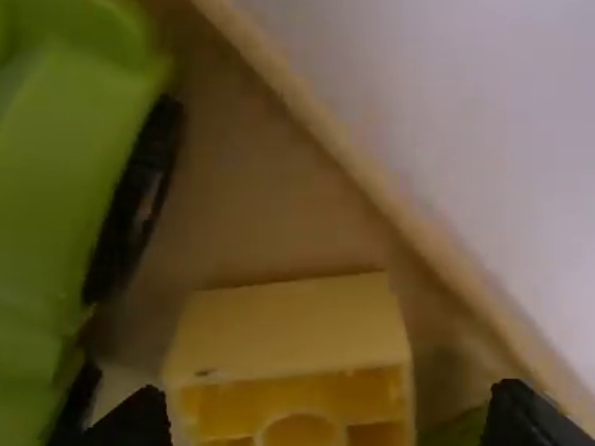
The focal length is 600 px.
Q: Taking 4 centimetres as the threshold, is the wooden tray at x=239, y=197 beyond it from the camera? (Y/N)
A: Y.
